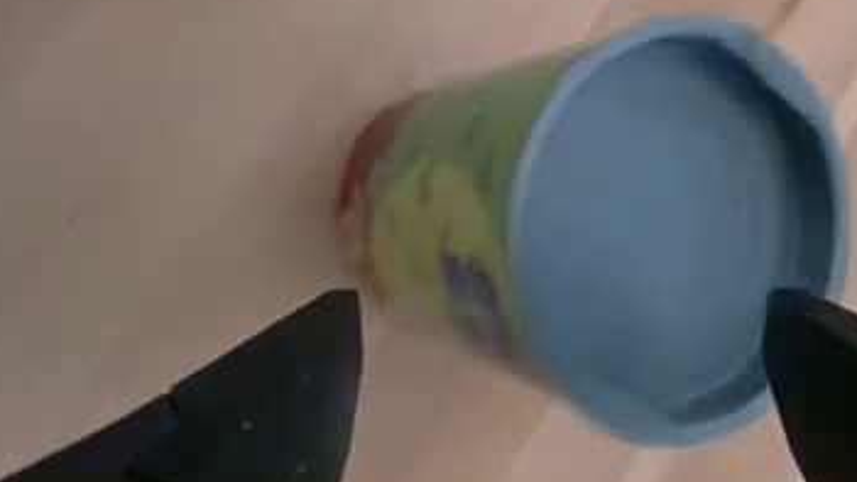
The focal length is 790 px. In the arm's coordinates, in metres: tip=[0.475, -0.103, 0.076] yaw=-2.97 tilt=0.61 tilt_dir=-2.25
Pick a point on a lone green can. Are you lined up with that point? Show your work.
Lone green can: at (615, 233)
Spot straight below the gripper: (552, 337)
Offset right in the image: about 0.012 m
Offset up in the image: about 0.014 m
Image right, in the arm's axes = (cos(yaw), sin(yaw)) = (cos(-2.97), sin(-2.97)) = (-0.985, -0.171)
Image up, in the arm's axes = (-sin(yaw), cos(yaw)) = (0.171, -0.985)
Move = offset right * image right + offset up * image up = 0.012 * (-0.985, -0.171) + 0.014 * (0.171, -0.985) = (-0.009, -0.016) m
New position = tip + move = (0.475, -0.103) + (-0.009, -0.016) = (0.466, -0.119) m
Distance to move = sqrt((-0.009)^2 + (-0.016)^2) = 0.018 m
Lined up (within 0.02 m)? 0.018 < 0.02, so yes
